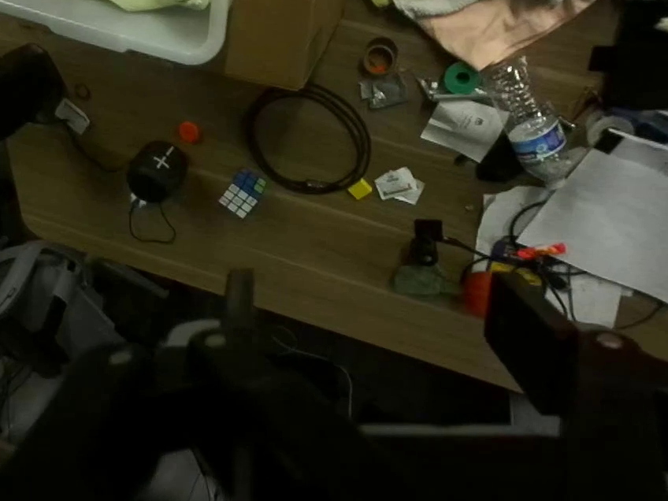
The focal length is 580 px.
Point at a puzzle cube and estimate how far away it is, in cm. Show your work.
Position in the image: (243, 193)
Edge pixels: (231, 211), (257, 174)
Span in pixels = sqrt((257 - 231)^2 + (211 - 174)^2) = 45 px
Physical span ≈ 8.1 cm
Distance = focal length * physical span / span in pixels = 580 * 8.1 / 45 = 104.4 cm
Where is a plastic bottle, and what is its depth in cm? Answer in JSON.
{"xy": [536, 139], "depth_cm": 78.2}
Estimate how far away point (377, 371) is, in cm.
192.6
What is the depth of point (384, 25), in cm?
81.7
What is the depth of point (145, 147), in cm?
104.0
